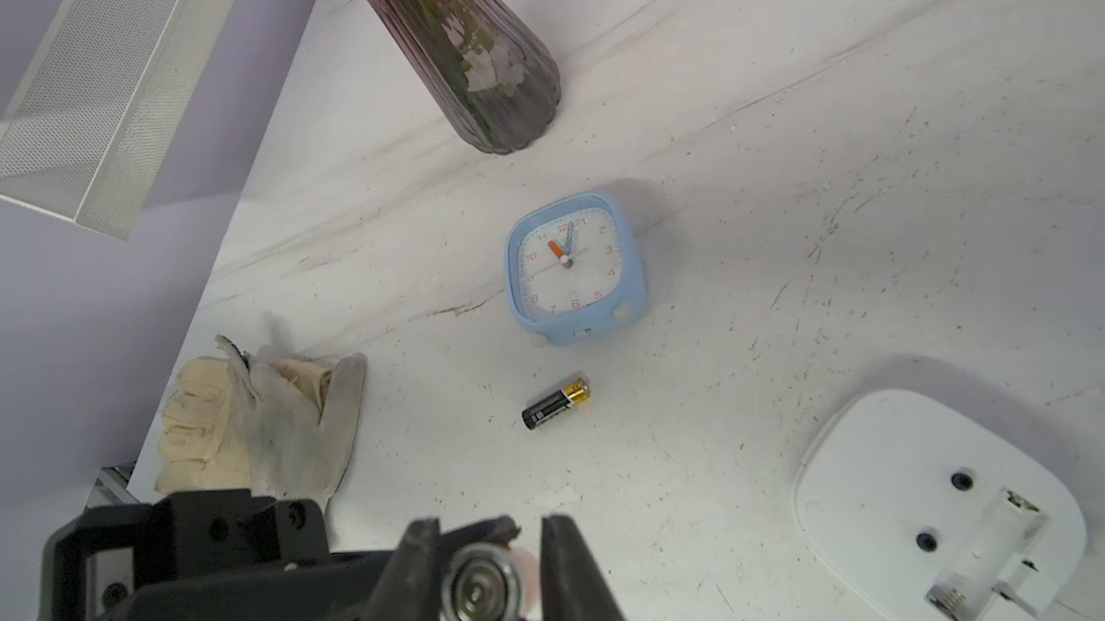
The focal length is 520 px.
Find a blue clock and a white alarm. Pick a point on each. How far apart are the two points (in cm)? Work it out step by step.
Blue clock: pixel (572, 267), depth ≈ 36.5 cm
White alarm: pixel (937, 523), depth ≈ 23.0 cm
Difference in the image plane ≈ 17.2 cm
Depth difference = 36.5 - 23.0 = 13.5 cm
Straight-line distance = √(difference in the image plane² + depth difference²) = √(17.2² + 13.5²) = 21.9 cm
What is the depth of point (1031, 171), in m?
0.28
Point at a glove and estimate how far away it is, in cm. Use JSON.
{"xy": [264, 421], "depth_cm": 48.3}
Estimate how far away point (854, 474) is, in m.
0.25
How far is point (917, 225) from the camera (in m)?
0.30
